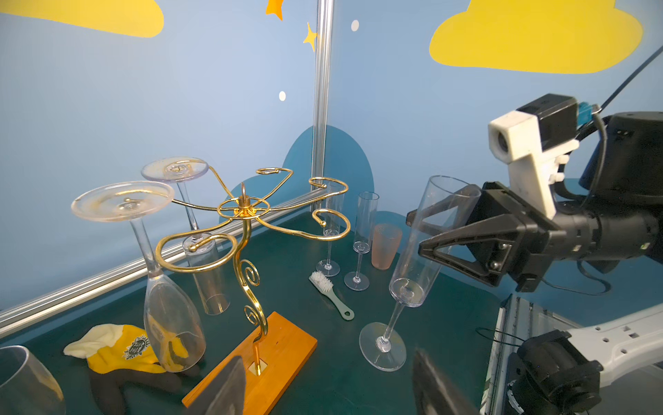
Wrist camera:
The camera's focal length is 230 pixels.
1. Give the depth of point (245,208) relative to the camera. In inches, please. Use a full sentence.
In this image, the depth of point (245,208) is roughly 10.5 in.
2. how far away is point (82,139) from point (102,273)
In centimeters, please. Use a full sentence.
The segment joining point (102,273) and point (82,139) has a length of 25.4 cm.
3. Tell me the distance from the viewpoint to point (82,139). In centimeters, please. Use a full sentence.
The depth of point (82,139) is 40.9 cm.
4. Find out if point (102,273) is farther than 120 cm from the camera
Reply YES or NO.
NO
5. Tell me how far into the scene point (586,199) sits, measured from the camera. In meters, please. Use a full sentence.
In camera coordinates, point (586,199) has a depth of 0.208 m.
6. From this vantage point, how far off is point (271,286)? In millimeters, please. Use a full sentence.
Point (271,286) has a depth from the camera of 605 mm.
